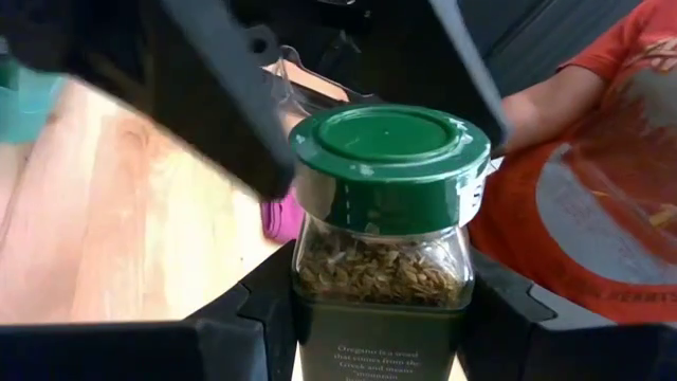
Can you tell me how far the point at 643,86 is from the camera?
50.2 cm

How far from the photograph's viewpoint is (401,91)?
12.3 cm

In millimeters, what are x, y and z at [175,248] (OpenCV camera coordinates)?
(-161, 54, 332)

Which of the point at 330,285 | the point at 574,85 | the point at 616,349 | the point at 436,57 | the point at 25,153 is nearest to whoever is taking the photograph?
the point at 616,349

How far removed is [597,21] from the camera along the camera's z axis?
1.33 m

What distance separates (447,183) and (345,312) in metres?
0.03

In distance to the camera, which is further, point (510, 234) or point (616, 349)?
point (510, 234)

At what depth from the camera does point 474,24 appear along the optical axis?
1230 mm

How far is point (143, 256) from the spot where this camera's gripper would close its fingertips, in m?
0.28

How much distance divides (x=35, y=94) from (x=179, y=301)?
21.1 centimetres

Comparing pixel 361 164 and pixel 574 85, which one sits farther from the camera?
pixel 574 85

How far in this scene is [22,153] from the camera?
0.30 m

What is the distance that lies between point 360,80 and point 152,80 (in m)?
0.09

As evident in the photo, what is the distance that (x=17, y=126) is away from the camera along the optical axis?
0.961ft

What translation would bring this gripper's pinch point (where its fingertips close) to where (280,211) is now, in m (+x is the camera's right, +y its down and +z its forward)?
(-0.084, 0.004, 0.313)

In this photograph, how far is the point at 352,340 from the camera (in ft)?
0.24

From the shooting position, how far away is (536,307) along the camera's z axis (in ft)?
0.21

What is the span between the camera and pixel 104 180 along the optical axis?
0.33m

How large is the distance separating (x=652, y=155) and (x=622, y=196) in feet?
0.22

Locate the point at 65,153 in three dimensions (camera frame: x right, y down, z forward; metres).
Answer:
(-0.263, -0.037, 0.323)

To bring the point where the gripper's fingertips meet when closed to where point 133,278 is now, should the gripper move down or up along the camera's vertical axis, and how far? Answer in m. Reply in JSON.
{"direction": "down", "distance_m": 0.056}

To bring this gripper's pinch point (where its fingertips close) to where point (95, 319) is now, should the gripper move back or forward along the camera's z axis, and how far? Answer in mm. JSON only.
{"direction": "forward", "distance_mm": 150}

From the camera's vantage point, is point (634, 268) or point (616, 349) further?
point (634, 268)

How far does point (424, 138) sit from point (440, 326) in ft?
0.13

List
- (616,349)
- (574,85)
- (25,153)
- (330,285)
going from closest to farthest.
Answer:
(616,349), (330,285), (25,153), (574,85)

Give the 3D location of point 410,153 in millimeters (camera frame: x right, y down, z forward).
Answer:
(13, -7, 64)

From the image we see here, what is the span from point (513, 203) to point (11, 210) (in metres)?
0.66
